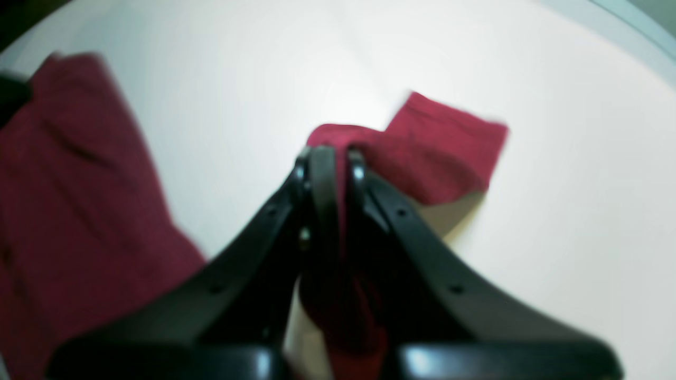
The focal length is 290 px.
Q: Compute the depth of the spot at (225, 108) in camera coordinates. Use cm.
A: The spot at (225, 108) sits 27.4 centimeters from the camera.
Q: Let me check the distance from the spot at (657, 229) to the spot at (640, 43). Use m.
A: Between the spot at (657, 229) and the spot at (640, 43), the distance is 0.241 meters.
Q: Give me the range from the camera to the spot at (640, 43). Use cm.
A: The spot at (640, 43) sits 31.9 centimeters from the camera.
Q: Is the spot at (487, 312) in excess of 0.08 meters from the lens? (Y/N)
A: N
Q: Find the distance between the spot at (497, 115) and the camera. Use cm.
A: The spot at (497, 115) is at a depth of 26.6 centimeters.
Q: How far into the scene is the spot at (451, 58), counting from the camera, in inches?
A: Measured from the camera, the spot at (451, 58) is 11.9 inches away.
